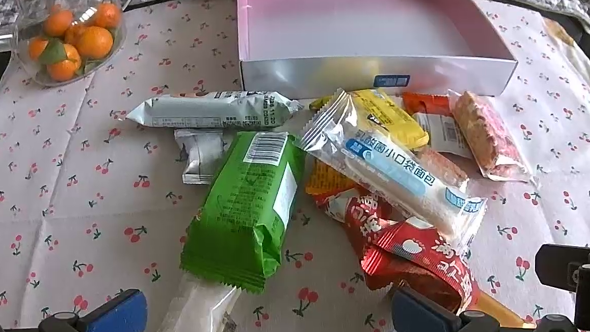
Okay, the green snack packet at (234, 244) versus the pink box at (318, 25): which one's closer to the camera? The green snack packet.
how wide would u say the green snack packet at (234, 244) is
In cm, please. Approx. 4.9 cm.
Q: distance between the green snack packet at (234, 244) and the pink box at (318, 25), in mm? Approx. 286 mm.
